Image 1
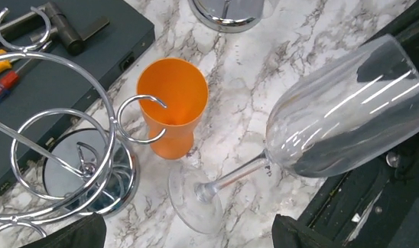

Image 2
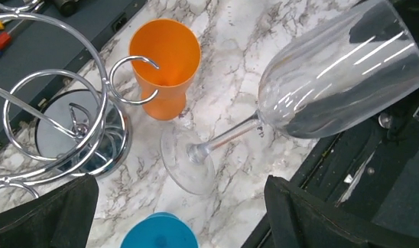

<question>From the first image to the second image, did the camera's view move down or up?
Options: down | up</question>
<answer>down</answer>
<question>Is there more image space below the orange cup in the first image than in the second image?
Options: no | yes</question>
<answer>no</answer>
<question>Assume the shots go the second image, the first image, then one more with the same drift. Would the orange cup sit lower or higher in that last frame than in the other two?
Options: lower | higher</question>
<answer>lower</answer>
